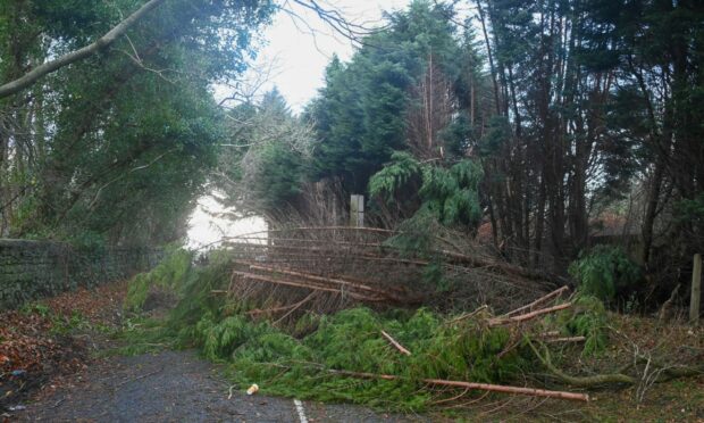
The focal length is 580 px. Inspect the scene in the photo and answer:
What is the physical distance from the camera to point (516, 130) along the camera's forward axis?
11.8 meters

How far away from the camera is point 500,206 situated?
12258 millimetres

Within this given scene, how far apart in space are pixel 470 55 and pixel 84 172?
945cm

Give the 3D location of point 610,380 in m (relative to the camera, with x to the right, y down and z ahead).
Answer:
(2.40, 1.57, 5.39)

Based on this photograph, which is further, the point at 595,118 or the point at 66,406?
the point at 595,118

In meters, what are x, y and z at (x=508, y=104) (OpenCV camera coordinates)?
(3.21, -2.21, 11.95)

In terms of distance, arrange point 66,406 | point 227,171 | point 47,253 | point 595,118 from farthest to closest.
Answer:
point 227,171 → point 47,253 → point 595,118 → point 66,406

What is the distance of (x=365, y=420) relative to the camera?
17.3ft

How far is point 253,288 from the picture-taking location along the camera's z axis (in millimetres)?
9078

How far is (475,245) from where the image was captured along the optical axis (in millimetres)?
9125

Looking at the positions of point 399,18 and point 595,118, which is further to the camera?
point 399,18

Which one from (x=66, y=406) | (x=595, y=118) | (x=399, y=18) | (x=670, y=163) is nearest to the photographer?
(x=66, y=406)

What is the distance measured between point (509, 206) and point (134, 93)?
7.70 m

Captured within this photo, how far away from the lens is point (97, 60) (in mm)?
10336

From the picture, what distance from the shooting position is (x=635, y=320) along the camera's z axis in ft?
22.1

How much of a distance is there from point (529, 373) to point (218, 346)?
4.13 m

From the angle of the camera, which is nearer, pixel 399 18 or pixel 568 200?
pixel 568 200

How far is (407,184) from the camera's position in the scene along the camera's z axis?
620 inches

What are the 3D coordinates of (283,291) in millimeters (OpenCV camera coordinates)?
(-1055, 1230, 8914)

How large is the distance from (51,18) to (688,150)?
9700 millimetres

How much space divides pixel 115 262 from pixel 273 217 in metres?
8.94

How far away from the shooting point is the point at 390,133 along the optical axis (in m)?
17.2

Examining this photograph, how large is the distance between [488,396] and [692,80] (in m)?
5.08
